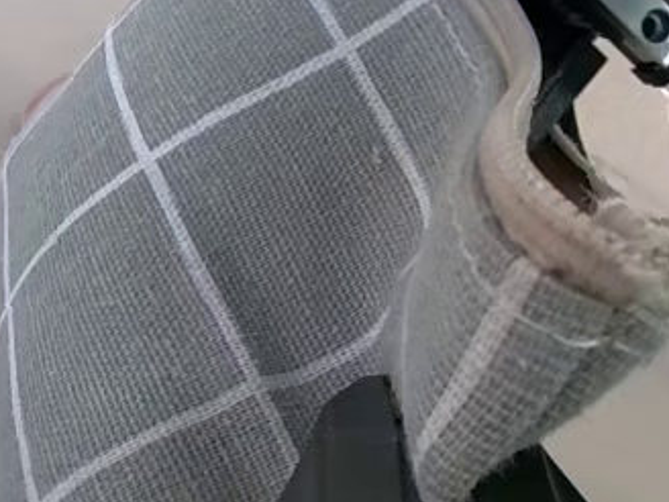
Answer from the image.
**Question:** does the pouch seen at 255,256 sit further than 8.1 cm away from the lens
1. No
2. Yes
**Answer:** 2

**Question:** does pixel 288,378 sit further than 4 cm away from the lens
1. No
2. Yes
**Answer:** 2

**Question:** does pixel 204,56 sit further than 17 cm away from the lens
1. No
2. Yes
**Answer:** 1

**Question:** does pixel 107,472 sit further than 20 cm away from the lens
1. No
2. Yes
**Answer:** 1

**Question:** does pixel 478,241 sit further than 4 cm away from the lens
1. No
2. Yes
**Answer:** 2

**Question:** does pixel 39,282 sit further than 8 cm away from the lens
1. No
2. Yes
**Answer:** 2

